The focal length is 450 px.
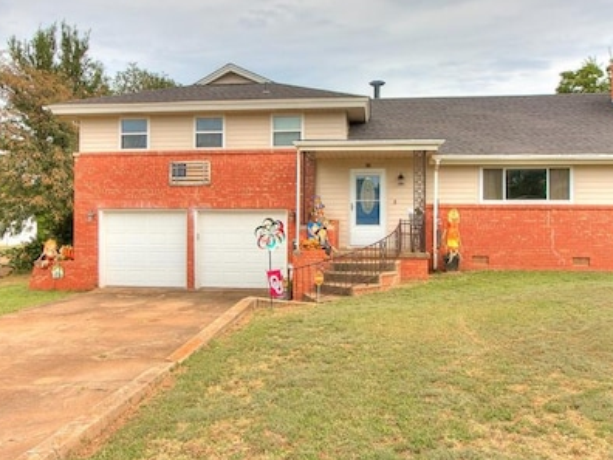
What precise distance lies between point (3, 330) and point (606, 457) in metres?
8.68

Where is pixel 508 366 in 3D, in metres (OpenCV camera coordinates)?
(2.18, 1.46, 4.80)

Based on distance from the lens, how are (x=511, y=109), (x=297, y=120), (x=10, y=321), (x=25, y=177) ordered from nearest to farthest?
(x=10, y=321) → (x=297, y=120) → (x=511, y=109) → (x=25, y=177)

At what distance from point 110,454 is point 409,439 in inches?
85.9

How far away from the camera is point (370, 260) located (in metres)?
10.7

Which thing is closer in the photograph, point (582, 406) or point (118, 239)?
point (582, 406)

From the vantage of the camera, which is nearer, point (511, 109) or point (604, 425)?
point (604, 425)

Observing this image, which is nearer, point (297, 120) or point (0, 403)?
point (0, 403)

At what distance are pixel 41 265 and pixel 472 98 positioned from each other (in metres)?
15.1

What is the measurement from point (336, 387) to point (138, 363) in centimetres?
274

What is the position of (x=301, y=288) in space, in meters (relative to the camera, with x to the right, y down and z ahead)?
(-0.10, 1.31, 10.14)

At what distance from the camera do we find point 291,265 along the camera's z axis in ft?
36.0

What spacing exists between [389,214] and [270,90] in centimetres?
514

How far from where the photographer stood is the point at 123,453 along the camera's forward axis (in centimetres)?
336

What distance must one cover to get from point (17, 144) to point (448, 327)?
19.1 meters

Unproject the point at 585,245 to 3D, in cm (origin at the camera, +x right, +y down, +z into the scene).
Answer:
(748, 40, 1175)

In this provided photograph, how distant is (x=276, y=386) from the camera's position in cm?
455

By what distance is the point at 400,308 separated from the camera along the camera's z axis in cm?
784

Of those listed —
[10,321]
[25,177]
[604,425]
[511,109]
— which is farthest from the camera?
[25,177]

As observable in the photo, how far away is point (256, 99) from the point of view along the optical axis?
40.6 ft

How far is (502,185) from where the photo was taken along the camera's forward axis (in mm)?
12245

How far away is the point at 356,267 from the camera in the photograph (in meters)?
10.5

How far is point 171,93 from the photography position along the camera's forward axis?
1362cm
